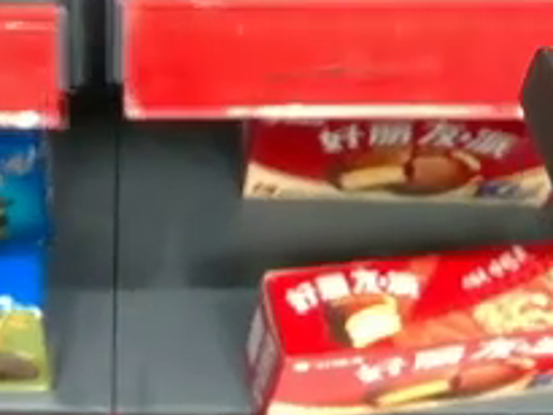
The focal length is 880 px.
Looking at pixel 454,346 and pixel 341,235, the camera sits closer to pixel 454,346.
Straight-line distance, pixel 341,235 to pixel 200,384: 15.7cm.
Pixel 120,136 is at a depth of 70.2cm.
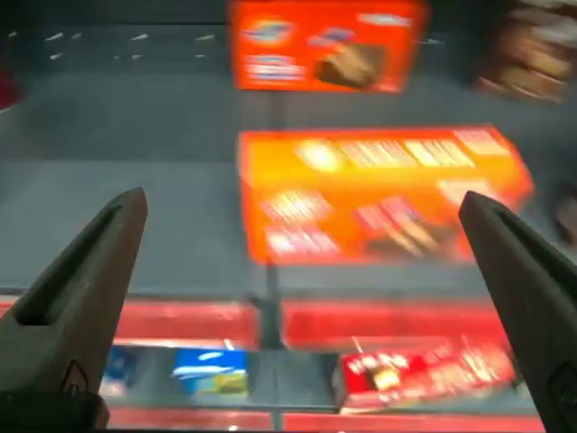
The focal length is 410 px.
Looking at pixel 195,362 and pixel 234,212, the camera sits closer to pixel 234,212.
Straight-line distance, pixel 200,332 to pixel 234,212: 10.9cm.
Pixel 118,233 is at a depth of 9.7cm.
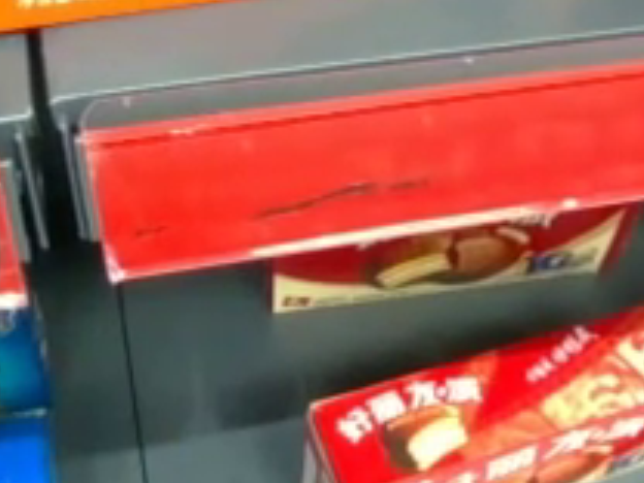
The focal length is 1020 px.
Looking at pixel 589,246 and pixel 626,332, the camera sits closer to pixel 626,332.
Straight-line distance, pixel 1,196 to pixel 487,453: 35.2cm.
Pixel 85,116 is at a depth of 24.9cm.
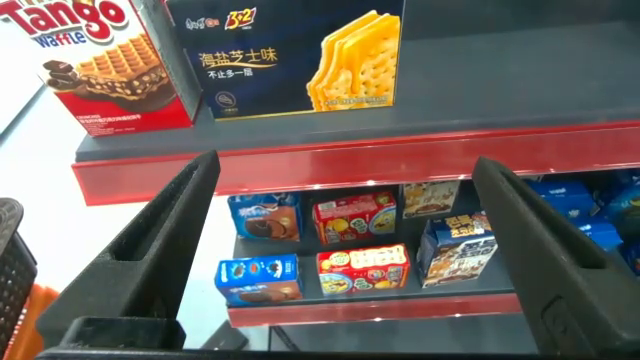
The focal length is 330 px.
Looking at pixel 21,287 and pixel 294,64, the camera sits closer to pixel 294,64.
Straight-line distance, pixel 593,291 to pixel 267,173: 22.2cm.
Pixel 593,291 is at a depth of 7.1cm.
